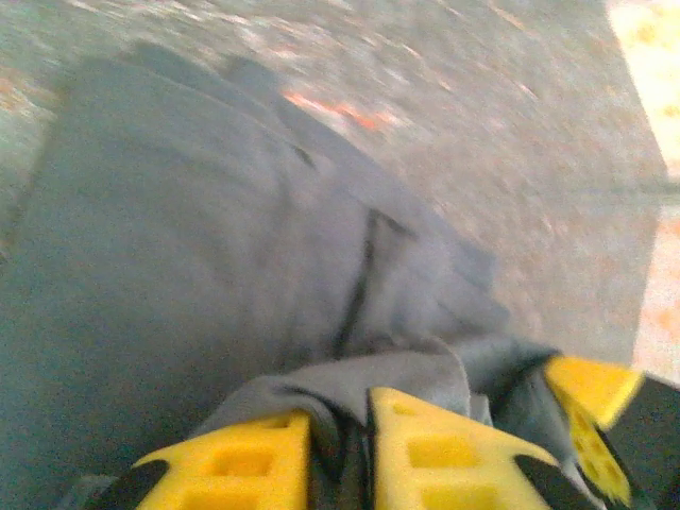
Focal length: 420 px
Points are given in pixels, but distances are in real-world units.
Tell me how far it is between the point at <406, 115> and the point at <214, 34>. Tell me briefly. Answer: Best guess: 10.5 centimetres.
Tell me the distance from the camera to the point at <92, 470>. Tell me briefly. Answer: About 12.1 centimetres from the camera.
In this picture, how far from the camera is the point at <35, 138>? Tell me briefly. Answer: Looks like 11.3 centimetres.
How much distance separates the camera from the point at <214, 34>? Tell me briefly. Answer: Its depth is about 14.3 centimetres.
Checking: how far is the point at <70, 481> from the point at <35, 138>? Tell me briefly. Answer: ~9.7 centimetres
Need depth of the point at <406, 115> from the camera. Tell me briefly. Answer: Somewhere near 21.3 centimetres.
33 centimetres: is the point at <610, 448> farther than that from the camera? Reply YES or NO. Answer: NO.
